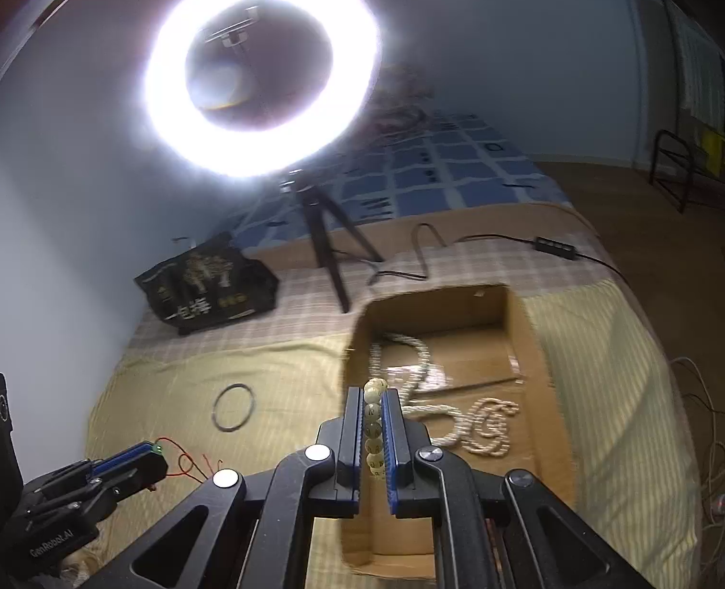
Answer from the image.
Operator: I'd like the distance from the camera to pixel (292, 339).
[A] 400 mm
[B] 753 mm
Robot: [A] 400 mm
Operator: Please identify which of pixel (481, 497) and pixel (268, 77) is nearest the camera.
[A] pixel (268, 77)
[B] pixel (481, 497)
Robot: [B] pixel (481, 497)
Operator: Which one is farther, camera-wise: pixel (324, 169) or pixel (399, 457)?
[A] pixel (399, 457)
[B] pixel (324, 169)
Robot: [B] pixel (324, 169)
